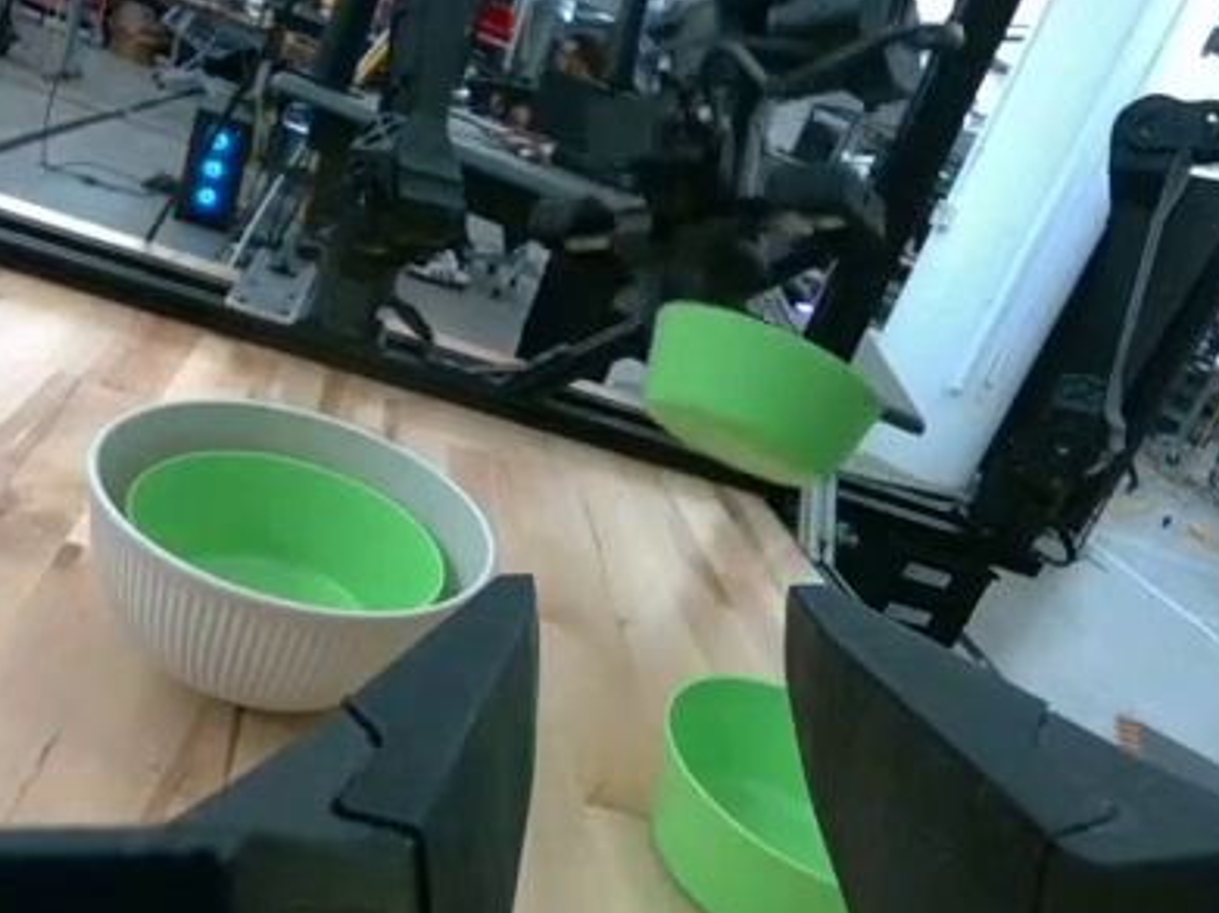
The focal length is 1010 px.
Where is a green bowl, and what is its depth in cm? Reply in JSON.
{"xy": [291, 537], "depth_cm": 43.5}
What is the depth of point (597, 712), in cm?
46.3
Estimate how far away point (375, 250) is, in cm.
71.8
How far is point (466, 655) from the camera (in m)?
0.085
